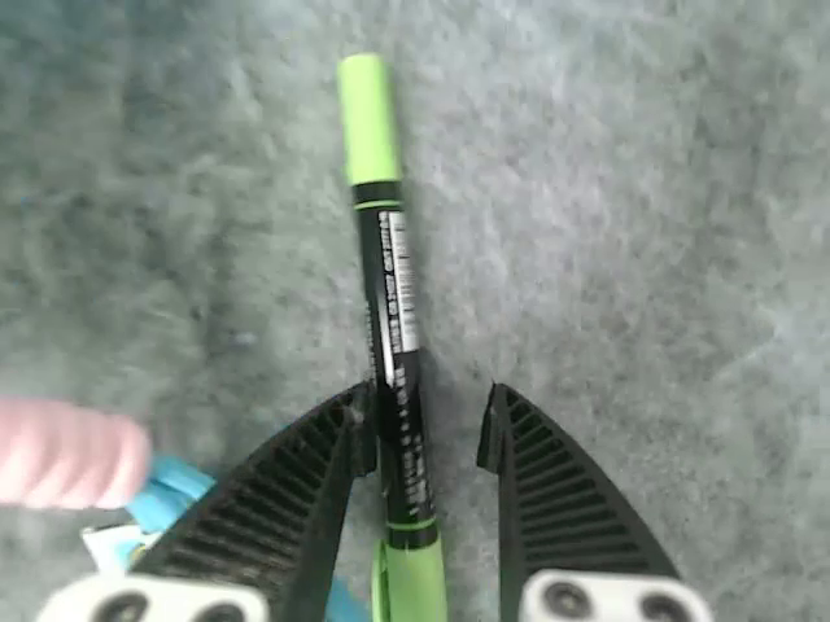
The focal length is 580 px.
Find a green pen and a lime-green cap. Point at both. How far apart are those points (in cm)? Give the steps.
Green pen: at (407, 573), depth ≈ 12.9 cm
Lime-green cap: at (370, 136), depth ≈ 12.8 cm
Gap in the image plane ≈ 9.6 cm
Depth gap = 12.9 − 12.8 = 0.1 cm
Distance = √(gap in the image plane² + depth gap²) = √(9.6² + 0.1²) = 9.6 cm
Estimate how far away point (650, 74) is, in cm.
13.9
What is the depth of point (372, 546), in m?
0.135
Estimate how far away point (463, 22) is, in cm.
13.5
